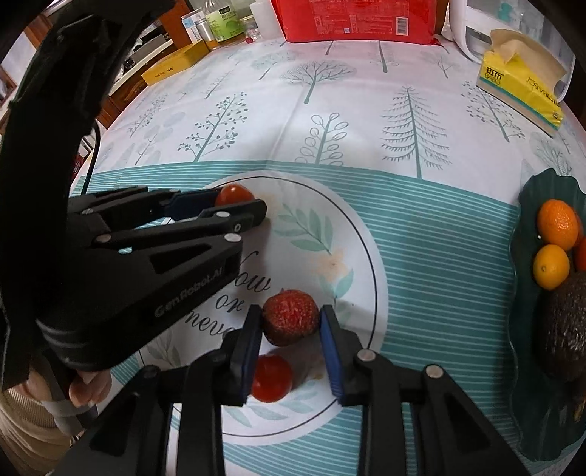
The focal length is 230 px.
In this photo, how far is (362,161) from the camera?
168 mm

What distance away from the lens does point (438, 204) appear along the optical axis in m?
0.14

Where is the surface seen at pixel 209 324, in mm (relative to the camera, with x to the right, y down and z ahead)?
(-56, 58, 141)

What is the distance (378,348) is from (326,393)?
1.54 inches

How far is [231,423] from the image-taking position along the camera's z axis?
4.29 inches

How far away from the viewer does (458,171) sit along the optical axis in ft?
0.48

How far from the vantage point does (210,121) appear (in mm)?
246

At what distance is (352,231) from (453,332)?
0.302ft

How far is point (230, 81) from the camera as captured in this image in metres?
0.29

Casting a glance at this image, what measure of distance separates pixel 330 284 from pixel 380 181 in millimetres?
83

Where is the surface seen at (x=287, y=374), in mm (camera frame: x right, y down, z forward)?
(-3, 70, 103)

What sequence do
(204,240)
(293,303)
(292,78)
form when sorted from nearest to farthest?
(204,240), (293,303), (292,78)

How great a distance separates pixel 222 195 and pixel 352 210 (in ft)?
0.29

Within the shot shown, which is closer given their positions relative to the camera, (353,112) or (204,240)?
(204,240)

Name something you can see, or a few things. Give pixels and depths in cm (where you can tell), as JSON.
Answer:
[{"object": "bumpy dark-red lychee", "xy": [290, 323], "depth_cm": 10.7}, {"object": "avocado", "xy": [570, 327]}, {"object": "dark green dish", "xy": [531, 195]}]

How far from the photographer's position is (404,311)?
0.12 m

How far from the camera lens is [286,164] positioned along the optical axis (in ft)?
0.60
